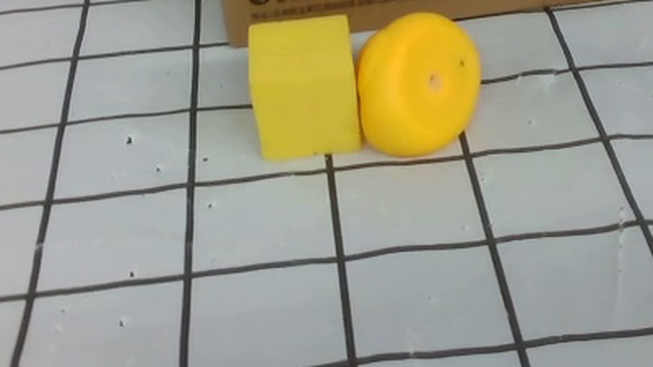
<question>open gripper how much for the yellow toy at (302, 60) (cm)?</question>
<answer>3.5 cm</answer>
<question>What's the camera depth reading for the yellow toy at (302, 60) (cm)?</question>
<answer>33.1 cm</answer>
